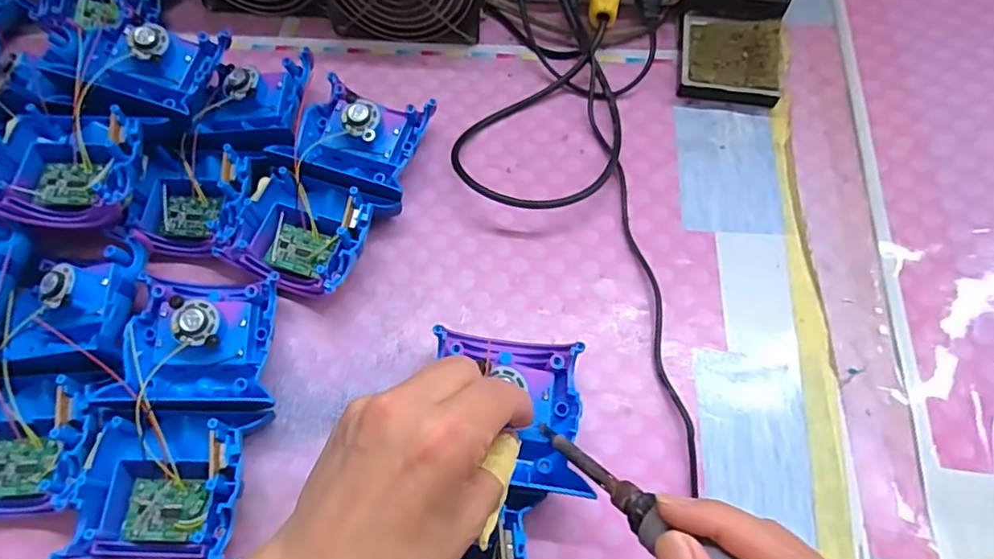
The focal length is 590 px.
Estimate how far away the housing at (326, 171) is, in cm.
39.6
